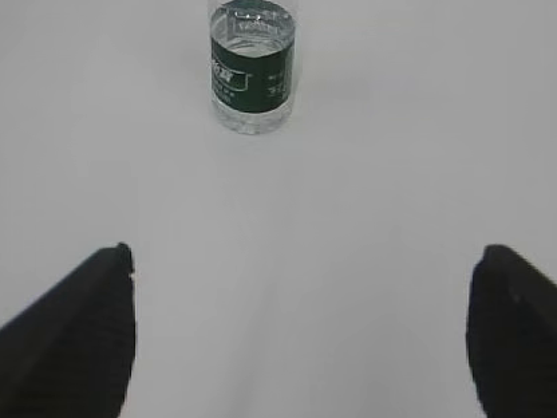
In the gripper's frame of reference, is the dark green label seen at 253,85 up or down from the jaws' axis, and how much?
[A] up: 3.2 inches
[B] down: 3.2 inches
B
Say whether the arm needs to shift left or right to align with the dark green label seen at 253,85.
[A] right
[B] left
B
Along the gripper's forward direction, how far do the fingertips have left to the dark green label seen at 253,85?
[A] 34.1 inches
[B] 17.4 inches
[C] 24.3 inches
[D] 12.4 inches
D
